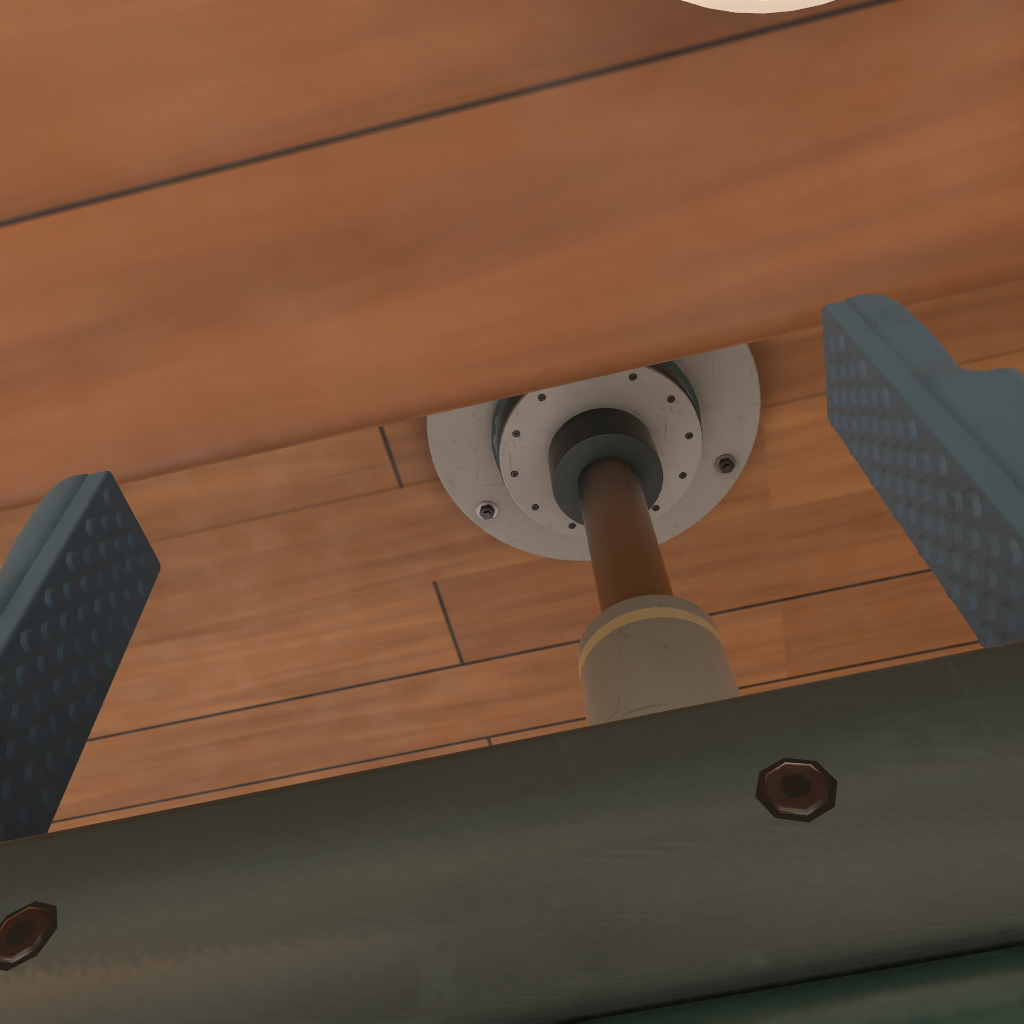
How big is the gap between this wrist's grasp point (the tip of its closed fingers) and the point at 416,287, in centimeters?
14.1

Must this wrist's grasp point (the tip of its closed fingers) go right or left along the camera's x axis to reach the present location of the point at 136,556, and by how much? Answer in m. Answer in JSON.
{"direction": "left", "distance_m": 0.053}

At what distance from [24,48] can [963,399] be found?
0.790 ft

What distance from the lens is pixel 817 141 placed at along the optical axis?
0.263 m

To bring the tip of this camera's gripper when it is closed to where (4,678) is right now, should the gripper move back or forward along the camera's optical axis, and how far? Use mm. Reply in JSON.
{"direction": "back", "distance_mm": 38}

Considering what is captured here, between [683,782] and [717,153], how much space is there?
0.777 ft

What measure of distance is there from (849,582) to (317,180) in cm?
116.7

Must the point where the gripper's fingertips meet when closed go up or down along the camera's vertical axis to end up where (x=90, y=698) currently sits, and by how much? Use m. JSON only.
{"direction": "down", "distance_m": 0.036}

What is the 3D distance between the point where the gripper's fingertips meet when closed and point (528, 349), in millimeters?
146

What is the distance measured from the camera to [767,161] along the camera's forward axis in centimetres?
26.5

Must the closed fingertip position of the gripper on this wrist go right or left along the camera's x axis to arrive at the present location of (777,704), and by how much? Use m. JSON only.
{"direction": "right", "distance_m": 0.024}

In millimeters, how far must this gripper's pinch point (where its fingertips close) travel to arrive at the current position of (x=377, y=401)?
153

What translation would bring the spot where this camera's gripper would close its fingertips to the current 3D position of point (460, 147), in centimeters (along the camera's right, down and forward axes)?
(-0.7, -8.7, 10.7)

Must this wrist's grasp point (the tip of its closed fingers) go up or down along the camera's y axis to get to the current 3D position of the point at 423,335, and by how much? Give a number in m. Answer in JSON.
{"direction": "up", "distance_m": 0.042}

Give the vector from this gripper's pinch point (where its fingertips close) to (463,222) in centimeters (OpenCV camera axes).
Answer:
(-0.7, -7.0, 11.8)

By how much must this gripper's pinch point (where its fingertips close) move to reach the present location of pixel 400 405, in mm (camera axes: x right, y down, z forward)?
(-28, -22, 149)

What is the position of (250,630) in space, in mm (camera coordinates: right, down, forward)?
(-351, 159, 1297)

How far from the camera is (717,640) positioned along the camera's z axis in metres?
0.735

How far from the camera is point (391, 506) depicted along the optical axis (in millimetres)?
1199

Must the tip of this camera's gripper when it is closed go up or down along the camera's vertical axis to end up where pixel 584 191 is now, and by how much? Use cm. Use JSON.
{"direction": "up", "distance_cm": 7.8}
